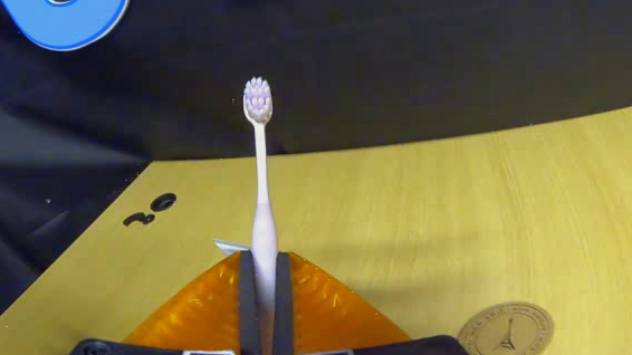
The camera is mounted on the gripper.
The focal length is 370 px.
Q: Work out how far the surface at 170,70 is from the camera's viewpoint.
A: 47cm.
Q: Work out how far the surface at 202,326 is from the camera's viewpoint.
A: 10cm.
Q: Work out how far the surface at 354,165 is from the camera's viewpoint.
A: 55cm.
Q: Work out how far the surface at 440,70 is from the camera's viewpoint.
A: 43cm.
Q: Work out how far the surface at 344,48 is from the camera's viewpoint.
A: 42cm.
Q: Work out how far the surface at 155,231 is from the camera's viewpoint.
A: 52cm.
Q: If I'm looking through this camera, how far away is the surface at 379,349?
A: 8cm.
